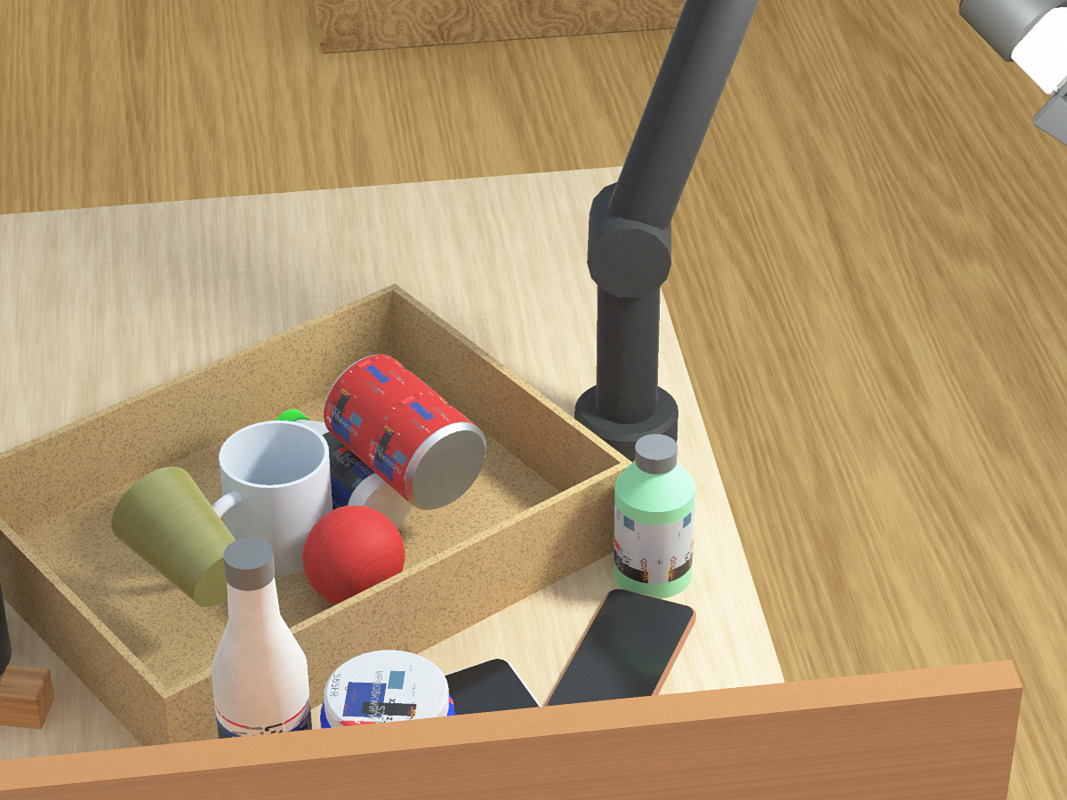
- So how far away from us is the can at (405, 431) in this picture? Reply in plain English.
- The can at (405, 431) sits about 1.85m away.
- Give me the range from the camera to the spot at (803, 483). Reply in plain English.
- Estimated at 2.96m.
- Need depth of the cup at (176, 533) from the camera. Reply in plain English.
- Looks like 1.78m.
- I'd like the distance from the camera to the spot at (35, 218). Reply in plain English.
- 2.29m, roughly.
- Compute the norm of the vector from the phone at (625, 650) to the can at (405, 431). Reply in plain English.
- Somewhere around 0.22m.
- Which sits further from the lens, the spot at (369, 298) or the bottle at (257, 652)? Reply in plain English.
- The spot at (369, 298), it's more distant.
